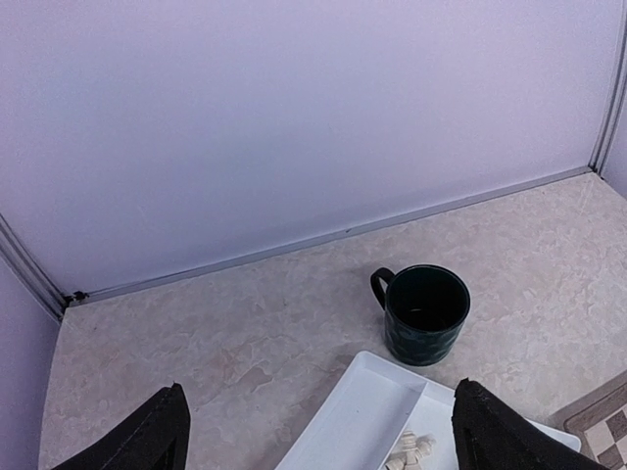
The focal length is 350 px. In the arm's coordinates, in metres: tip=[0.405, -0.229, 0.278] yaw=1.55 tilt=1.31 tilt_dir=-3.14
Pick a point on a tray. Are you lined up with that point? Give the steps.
Tray: at (379, 399)
Where the gripper would land if lowered vertically: below the picture
Offset right in the picture ≈ 0.040 m
Offset up in the picture ≈ 0.105 m
Picture right, in the arm's axes = (cos(yaw), sin(yaw)) = (cos(1.55), sin(1.55)) = (0.021, 1.000)
Picture up, in the arm's axes = (-sin(yaw), cos(yaw)) = (-1.000, 0.021)
Move = offset right · picture right + offset up · picture up = 0.040 · (0.021, 1.000) + 0.105 · (-1.000, 0.021) = (-0.104, 0.042) m
Goal = tip + move = (0.405, -0.229) + (-0.104, 0.042) = (0.301, -0.187) m
Distance to move = √((-0.104)² + 0.042²) = 0.112 m
Lined up (within 0.02 m)? 0.112 ≥ 0.02, so no
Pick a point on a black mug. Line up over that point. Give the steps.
Black mug: at (425, 299)
Where the gripper would land if lowered vertically: below the picture
Offset right in the picture ≈ 0.107 m
Offset up in the picture ≈ 0.207 m
Picture right, in the arm's axes = (cos(yaw), sin(yaw)) = (cos(1.55), sin(1.55)) = (0.021, 1.000)
Picture up, in the arm's axes = (-sin(yaw), cos(yaw)) = (-1.000, 0.021)
Move = offset right · picture right + offset up · picture up = 0.107 · (0.021, 1.000) + 0.207 · (-1.000, 0.021) = (-0.205, 0.111) m
Goal = tip + move = (0.405, -0.229) + (-0.205, 0.111) = (0.200, -0.118) m
Distance to move = √((-0.205)² + 0.111²) = 0.233 m
Lined up to begin with (within 0.02 m)? 0.233 ≥ 0.02, so no
